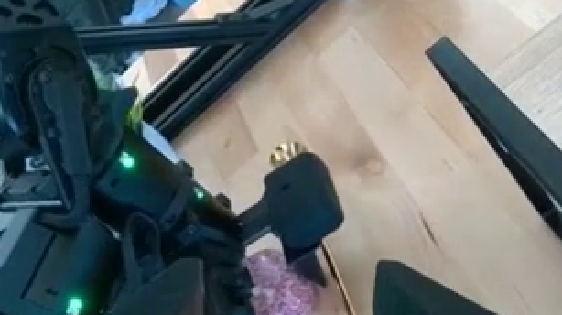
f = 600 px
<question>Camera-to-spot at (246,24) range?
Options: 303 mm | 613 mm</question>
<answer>613 mm</answer>
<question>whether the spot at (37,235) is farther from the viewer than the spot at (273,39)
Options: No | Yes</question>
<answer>No</answer>
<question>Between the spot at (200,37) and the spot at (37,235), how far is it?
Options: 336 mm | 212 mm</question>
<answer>336 mm</answer>
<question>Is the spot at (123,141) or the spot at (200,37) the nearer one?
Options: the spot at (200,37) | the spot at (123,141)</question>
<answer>the spot at (123,141)</answer>
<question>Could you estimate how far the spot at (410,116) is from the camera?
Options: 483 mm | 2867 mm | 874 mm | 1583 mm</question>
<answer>483 mm</answer>
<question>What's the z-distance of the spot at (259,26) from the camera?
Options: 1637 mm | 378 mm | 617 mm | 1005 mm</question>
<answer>617 mm</answer>
